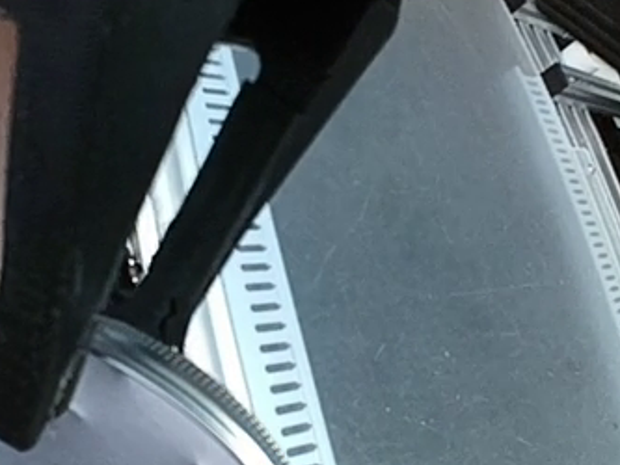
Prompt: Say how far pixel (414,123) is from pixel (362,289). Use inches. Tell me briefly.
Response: About 6.1 inches.

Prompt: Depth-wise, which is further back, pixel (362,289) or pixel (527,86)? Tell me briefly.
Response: It would be pixel (527,86).

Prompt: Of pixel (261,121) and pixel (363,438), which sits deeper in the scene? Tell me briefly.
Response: I'd go with pixel (363,438).

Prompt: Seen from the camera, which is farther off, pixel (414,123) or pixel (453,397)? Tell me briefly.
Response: That's pixel (414,123).

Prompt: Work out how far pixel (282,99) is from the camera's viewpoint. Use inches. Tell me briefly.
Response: Depth: 3.7 inches.

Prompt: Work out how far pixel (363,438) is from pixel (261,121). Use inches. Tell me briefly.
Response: About 10.5 inches.

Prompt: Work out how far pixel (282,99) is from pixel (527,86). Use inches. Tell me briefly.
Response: 22.0 inches or so.

